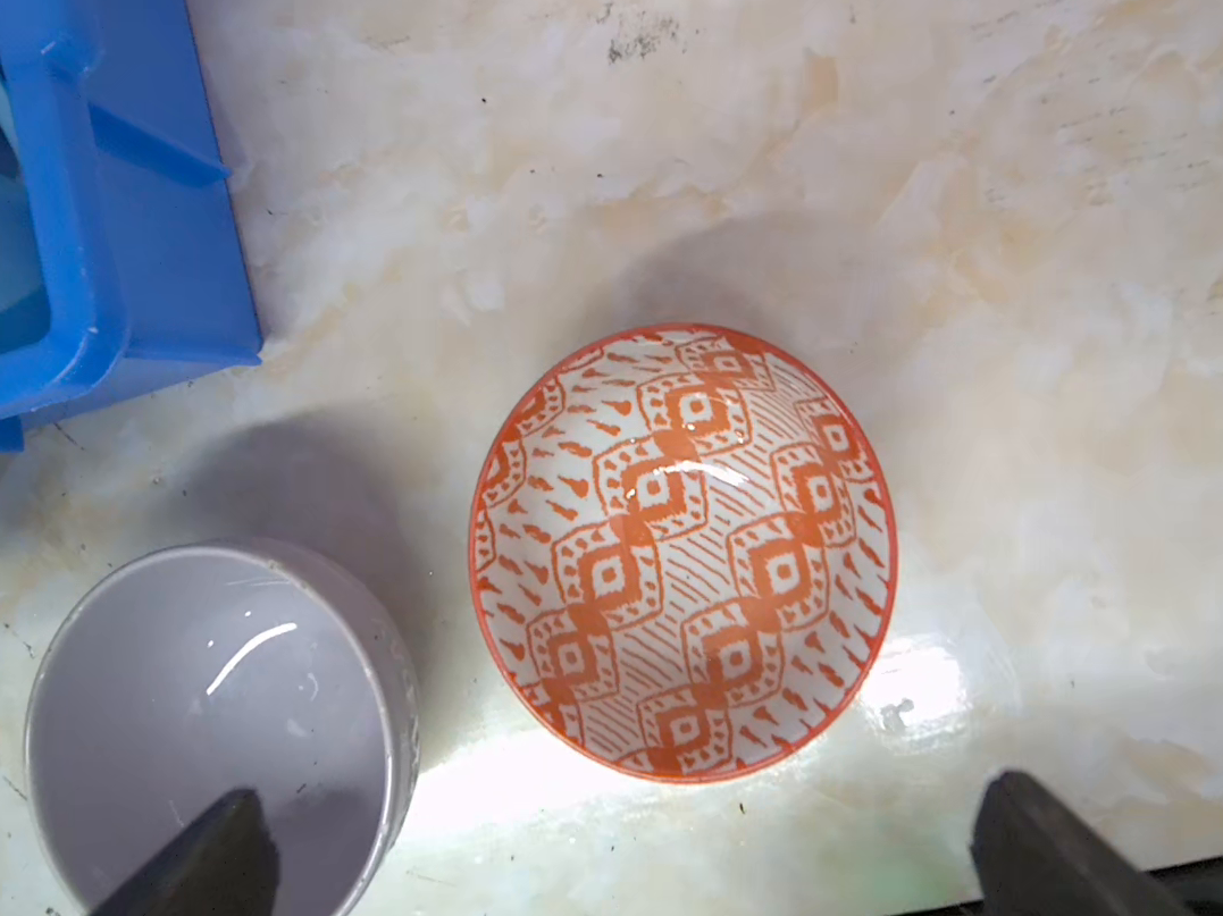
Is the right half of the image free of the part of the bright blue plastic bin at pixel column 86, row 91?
Yes.
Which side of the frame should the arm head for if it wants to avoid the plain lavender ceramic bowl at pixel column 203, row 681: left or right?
Right.
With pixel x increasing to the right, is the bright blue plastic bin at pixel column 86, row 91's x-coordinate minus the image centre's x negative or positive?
Negative.
